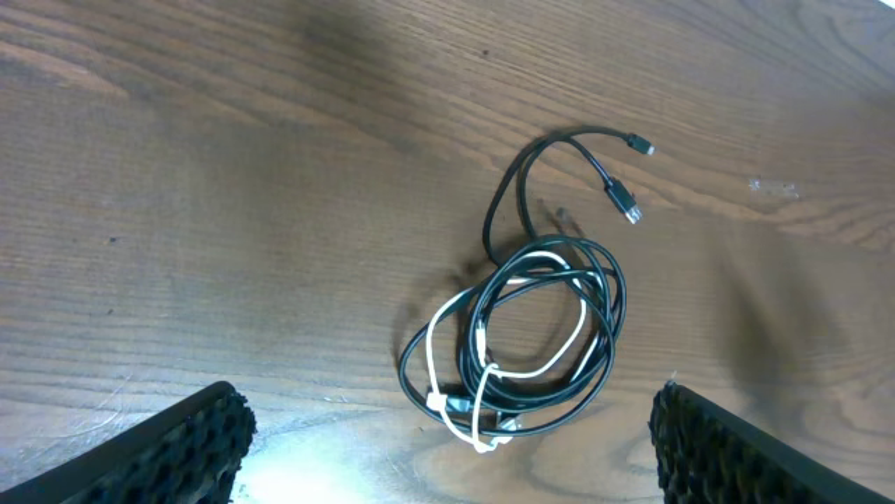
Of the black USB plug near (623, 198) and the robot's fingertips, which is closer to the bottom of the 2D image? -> The robot's fingertips.
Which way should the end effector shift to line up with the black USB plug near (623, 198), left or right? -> Right.
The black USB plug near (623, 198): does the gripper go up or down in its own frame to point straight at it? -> Down.
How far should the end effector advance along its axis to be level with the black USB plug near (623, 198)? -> 12.1 inches.
